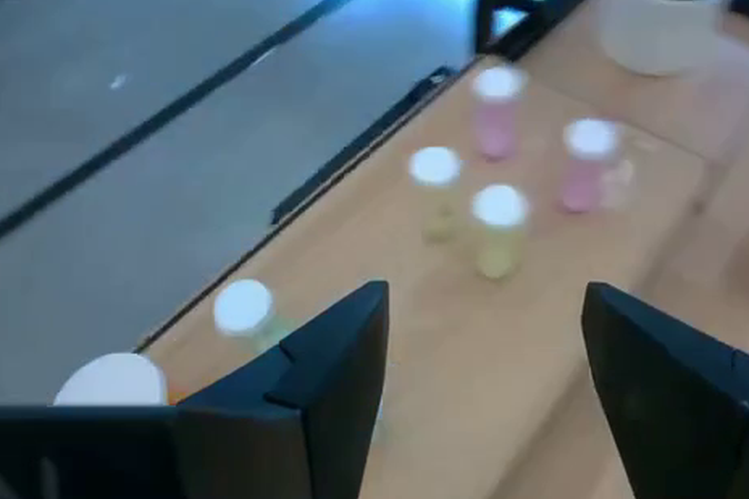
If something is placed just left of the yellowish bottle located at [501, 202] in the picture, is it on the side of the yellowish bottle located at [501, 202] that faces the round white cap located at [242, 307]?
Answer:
yes
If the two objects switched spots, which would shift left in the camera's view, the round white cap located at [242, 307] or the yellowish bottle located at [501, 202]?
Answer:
the yellowish bottle
